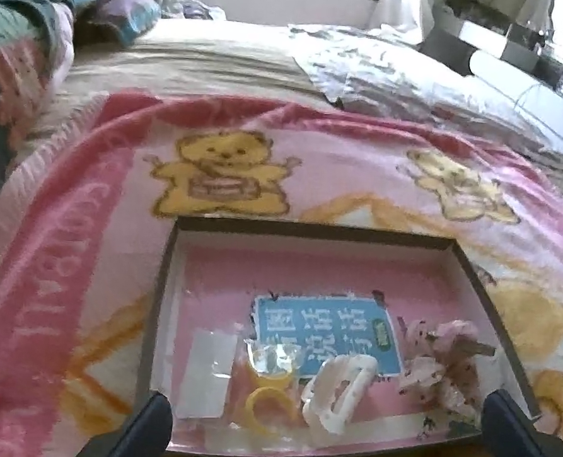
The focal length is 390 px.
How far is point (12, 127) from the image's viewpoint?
0.369m

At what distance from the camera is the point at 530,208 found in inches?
23.28

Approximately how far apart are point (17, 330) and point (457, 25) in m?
2.847

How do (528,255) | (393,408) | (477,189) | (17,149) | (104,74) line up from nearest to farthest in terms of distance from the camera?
(393,408), (17,149), (528,255), (477,189), (104,74)

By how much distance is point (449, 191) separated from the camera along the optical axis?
0.570 meters

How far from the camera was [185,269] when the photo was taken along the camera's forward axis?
1.173 feet

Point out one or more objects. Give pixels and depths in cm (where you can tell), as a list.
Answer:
- pink bear blanket (451, 192): 57.2 cm
- yellow ring (266, 406)
- pink floral bow clip (442, 362): 27.6 cm
- shallow cardboard box (313, 232): 38.9 cm

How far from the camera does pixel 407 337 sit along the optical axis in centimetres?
32.7

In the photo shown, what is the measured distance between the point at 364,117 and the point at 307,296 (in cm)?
45.9

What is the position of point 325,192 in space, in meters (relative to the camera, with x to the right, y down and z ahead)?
(0.056, -0.047, 0.501)

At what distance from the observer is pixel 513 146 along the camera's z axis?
2.721ft

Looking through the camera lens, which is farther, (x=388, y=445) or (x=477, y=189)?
(x=477, y=189)

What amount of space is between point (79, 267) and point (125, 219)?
81 millimetres

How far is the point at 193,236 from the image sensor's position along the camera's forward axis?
376 millimetres

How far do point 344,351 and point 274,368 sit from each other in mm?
69

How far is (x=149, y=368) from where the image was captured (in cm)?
24.7

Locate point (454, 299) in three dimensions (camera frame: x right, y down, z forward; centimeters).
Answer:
(18.2, 7.2, 37.8)

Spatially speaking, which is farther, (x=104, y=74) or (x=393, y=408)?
(x=104, y=74)
